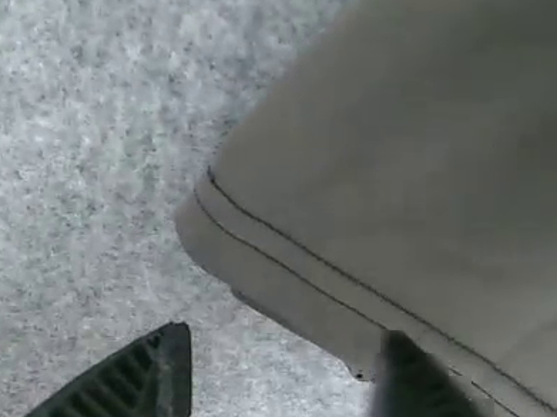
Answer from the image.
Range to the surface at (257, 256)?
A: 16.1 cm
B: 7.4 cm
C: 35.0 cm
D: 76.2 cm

A

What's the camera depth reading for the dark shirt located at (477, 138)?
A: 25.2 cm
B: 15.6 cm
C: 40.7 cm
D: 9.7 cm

B

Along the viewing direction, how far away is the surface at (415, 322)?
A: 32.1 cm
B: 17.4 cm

B

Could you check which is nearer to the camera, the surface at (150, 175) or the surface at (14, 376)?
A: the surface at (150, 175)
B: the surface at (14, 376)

A

